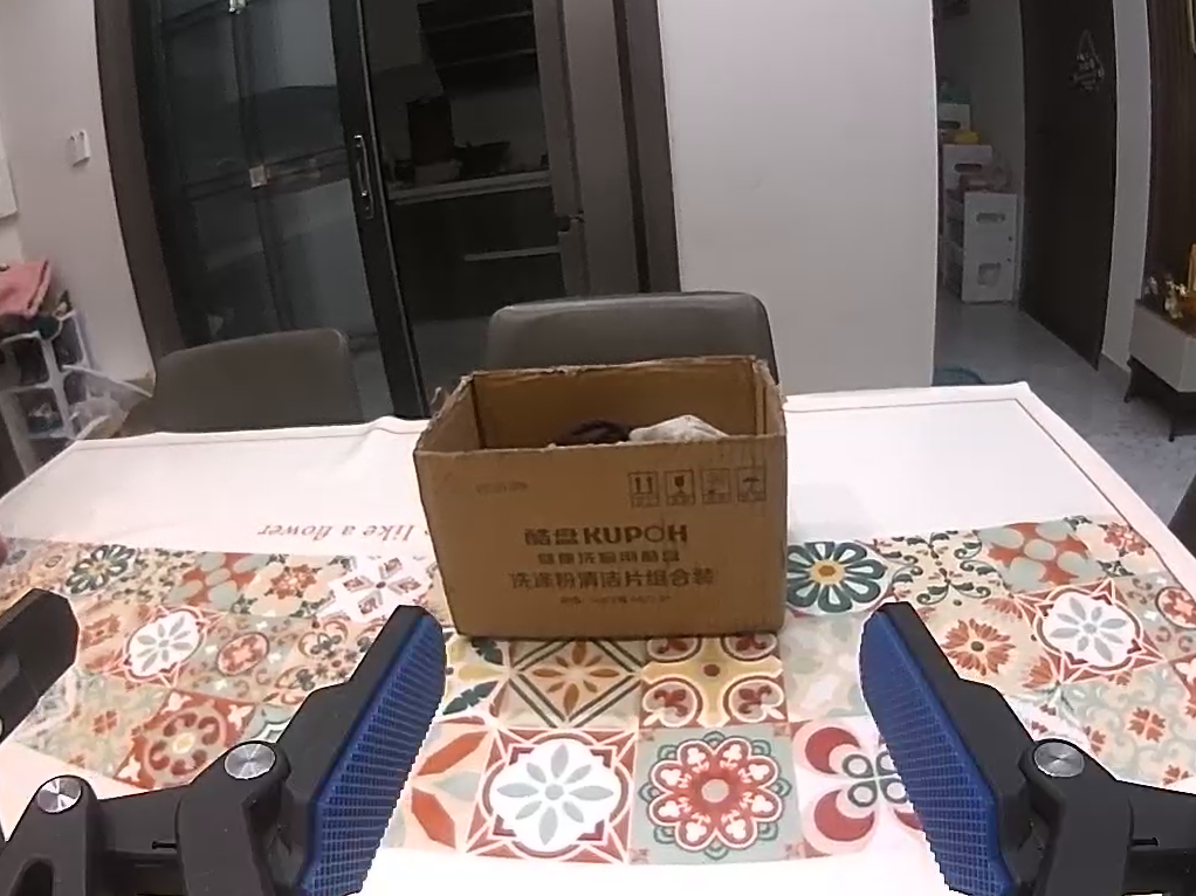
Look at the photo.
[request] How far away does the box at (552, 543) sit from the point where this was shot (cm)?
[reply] 45.1 centimetres.
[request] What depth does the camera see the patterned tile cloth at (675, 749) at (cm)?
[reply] The depth is 39.6 centimetres.
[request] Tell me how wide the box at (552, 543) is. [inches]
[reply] Maybe 9.0 inches.
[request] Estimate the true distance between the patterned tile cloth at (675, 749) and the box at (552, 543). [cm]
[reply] That's roughly 15.0 centimetres.
